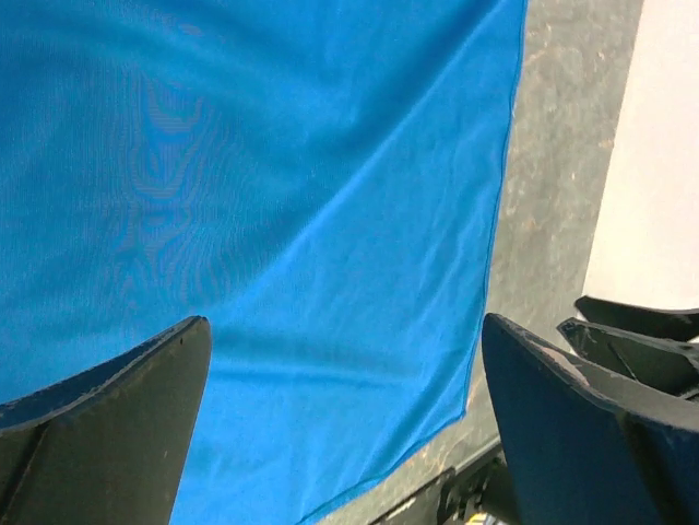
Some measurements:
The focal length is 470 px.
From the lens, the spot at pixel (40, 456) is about 67 millimeters away.
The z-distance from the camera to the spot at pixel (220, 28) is 216 millimeters.
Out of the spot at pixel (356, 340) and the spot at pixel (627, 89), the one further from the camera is the spot at pixel (627, 89).
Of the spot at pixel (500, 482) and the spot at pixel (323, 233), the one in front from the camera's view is the spot at pixel (323, 233).
